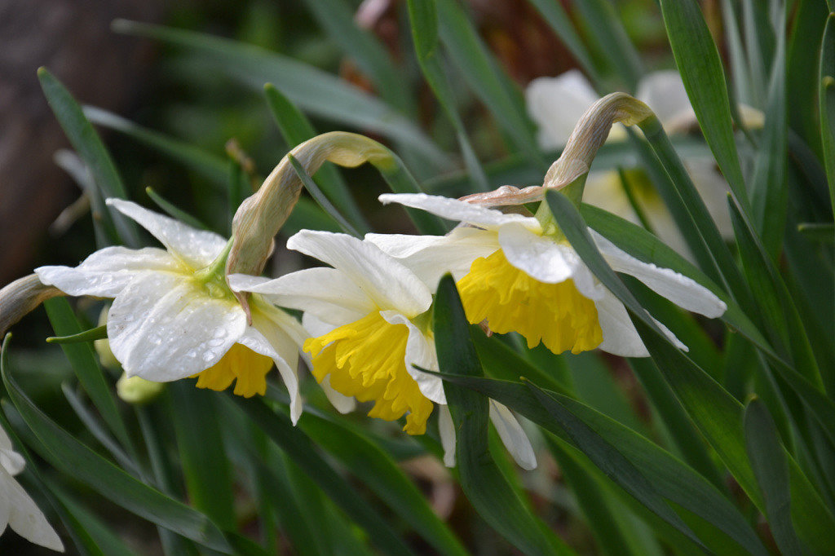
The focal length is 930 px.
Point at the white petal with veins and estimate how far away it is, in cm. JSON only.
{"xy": [107, 271], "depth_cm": 22.8}
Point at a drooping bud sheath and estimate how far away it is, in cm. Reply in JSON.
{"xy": [575, 151], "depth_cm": 21.5}
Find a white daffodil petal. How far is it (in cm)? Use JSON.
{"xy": [457, 209], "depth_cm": 19.7}
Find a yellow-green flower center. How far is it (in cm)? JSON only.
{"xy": [529, 306], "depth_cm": 21.9}
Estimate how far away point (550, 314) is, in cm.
21.8
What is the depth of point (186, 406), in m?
0.29
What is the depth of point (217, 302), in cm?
23.0
